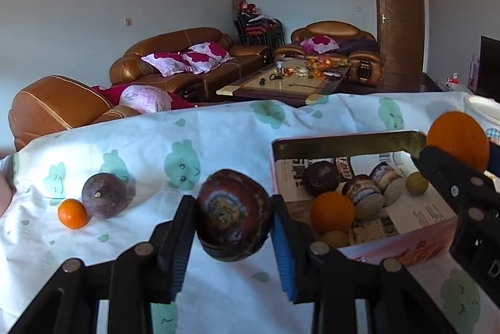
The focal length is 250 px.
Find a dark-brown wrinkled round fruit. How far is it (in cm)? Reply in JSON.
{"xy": [233, 212], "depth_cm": 10.1}
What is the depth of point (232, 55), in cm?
337.7
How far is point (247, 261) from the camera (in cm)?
18.5
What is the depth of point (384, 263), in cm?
6.2
